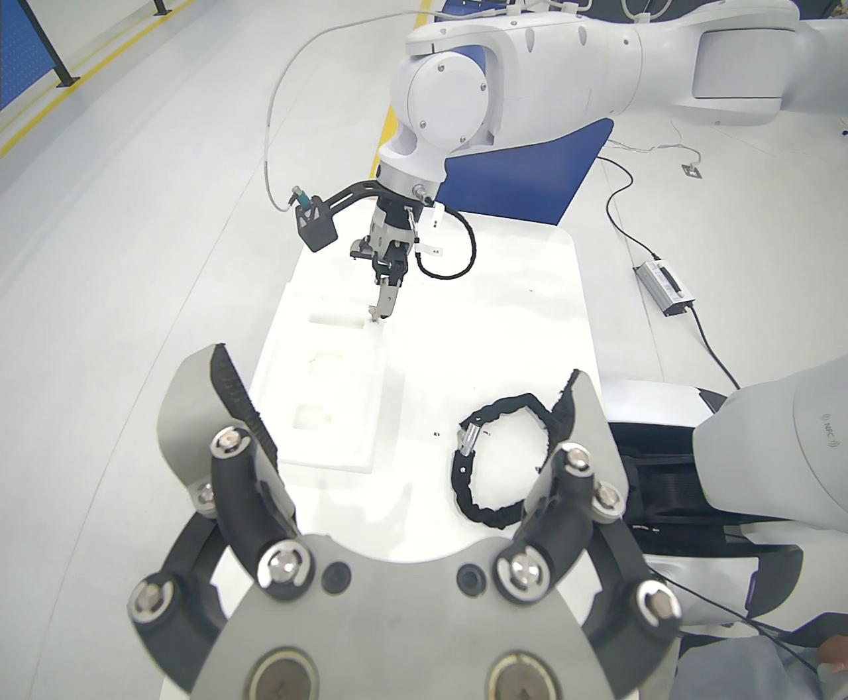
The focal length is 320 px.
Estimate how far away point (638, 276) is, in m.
1.515
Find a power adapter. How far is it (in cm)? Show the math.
Position in the image: (672, 297)
Opposite edges: (647, 261), (683, 312)
Span in the image = √((683 − 647)² + (312 − 261)²) = 62 px
Actual span ≈ 28.7 cm
Distance from the camera = focal length × actual span ÷ span in the image = 320 × 28.7 ÷ 62 = 148.1 cm
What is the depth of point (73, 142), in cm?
177.4
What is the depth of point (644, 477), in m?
0.811
